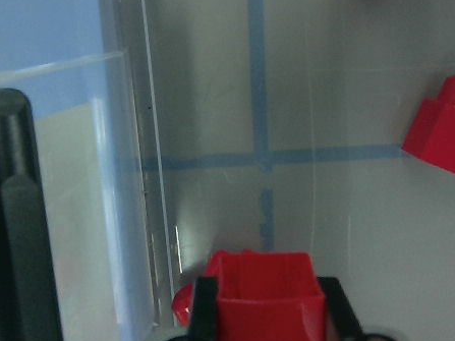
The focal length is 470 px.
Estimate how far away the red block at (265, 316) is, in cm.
13.2
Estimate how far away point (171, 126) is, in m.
0.311
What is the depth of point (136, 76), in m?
0.304
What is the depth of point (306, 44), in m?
0.302
